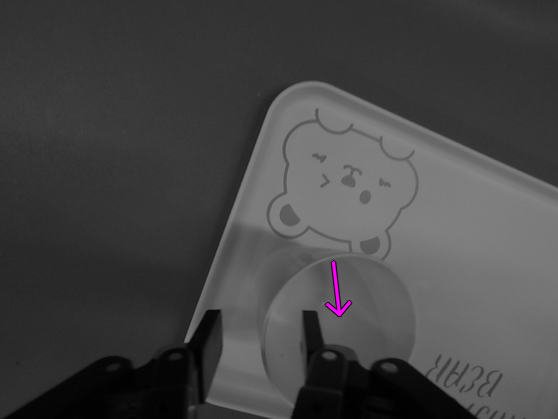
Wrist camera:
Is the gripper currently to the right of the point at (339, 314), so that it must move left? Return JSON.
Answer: {"value": false}
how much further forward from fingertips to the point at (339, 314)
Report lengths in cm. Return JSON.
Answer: {"value_cm": 5.6}
